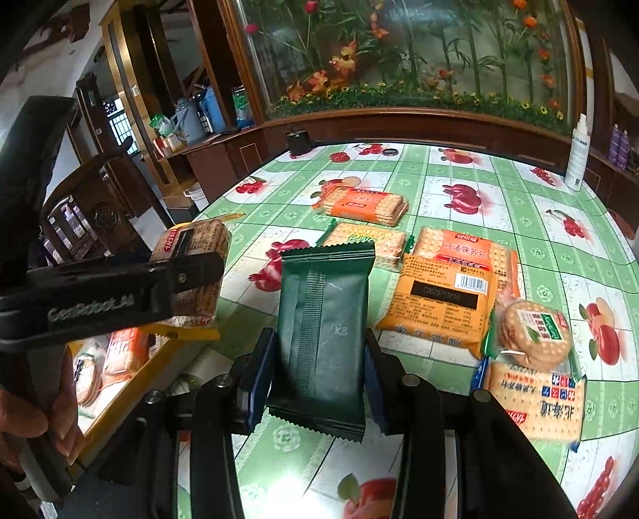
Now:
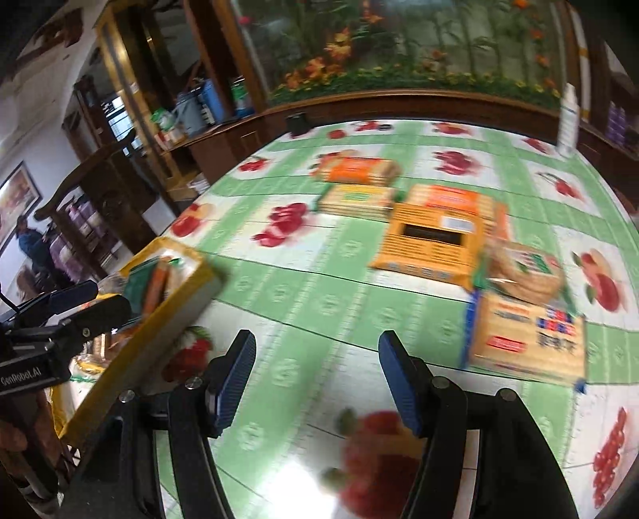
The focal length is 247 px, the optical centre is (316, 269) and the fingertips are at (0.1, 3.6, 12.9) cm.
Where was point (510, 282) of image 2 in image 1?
[520, 354]
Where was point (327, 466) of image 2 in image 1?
out of view
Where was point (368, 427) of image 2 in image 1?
[368, 493]
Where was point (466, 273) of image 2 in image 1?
[477, 340]
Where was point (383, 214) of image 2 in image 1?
[391, 265]
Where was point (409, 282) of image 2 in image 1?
[417, 345]
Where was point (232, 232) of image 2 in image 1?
[226, 268]
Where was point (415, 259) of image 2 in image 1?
[426, 324]
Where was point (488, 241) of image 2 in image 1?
[499, 300]
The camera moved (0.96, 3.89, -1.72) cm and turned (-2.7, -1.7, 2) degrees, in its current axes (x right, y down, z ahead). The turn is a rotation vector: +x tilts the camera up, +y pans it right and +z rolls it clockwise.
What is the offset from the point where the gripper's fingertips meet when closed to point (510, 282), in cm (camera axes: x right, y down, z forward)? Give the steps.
Match in image 1: (520, 354)
Lens distortion: too large to triangulate
Depth ~ 13.9 cm
Right of the camera ~ 14.1 cm
Down from the camera ~ 1.0 cm
From the fingertips = (right, down, depth) - fingertips = (14.1, 1.0, 13.9) - (0.1, 3.6, 12.9) = (14.0, -2.6, 1.0) cm
Between the fingers? no
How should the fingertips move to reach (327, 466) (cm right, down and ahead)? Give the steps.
Match in image 1: out of view, so can't triangulate
Depth ~ 11.9 cm
Right of the camera ~ 0.7 cm
Down from the camera ~ 12.4 cm
From the fingertips = (right, down, depth) - fingertips = (0.7, 12.4, 11.9) - (0.1, 3.6, 12.9) = (0.6, 8.8, -1.0) cm
Between the fingers? no
